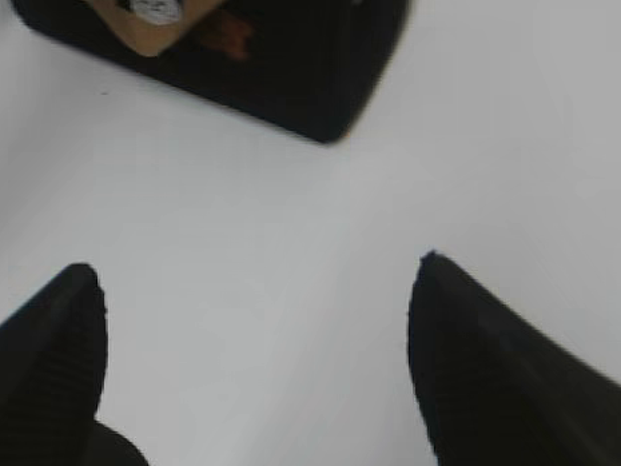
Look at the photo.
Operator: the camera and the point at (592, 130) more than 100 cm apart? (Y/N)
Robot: N
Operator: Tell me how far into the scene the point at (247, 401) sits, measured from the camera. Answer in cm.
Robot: 35.5 cm
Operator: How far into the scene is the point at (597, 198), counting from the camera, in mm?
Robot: 414 mm
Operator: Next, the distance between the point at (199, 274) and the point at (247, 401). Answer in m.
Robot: 0.078 m
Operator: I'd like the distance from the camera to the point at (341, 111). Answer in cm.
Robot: 40.9 cm
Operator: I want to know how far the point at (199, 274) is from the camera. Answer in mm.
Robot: 386 mm
